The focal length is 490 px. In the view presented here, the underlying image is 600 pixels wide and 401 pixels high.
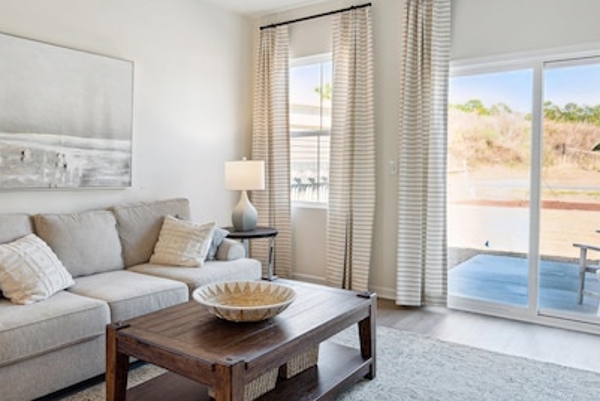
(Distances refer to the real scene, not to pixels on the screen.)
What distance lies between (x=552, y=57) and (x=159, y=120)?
10.3 ft

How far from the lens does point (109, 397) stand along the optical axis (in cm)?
213

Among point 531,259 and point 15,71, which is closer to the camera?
point 15,71

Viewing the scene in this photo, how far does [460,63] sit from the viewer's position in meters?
4.15

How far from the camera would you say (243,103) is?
5.16 m

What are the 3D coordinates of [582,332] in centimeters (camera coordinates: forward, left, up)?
(379, -200, -94)

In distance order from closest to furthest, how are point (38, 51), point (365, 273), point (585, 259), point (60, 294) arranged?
1. point (60, 294)
2. point (38, 51)
3. point (585, 259)
4. point (365, 273)

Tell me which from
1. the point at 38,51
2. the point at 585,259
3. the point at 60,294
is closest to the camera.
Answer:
the point at 60,294

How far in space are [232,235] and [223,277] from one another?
772 millimetres

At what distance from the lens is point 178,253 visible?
11.6 feet

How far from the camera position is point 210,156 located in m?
4.78

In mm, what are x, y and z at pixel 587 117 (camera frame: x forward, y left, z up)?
(3759, -2043, 602)

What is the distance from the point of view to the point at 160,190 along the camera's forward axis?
428 centimetres

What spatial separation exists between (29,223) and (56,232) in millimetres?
181

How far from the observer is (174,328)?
7.06 feet

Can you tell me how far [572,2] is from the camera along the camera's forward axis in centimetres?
368

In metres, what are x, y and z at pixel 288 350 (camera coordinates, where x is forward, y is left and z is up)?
(2.07, 0.06, -0.62)

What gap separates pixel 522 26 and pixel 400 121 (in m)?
1.14

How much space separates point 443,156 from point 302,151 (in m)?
1.45

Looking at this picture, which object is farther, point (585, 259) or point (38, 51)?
point (585, 259)

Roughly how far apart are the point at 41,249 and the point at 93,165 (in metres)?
1.02

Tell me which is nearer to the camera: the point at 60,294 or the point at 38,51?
the point at 60,294

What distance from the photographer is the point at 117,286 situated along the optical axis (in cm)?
285
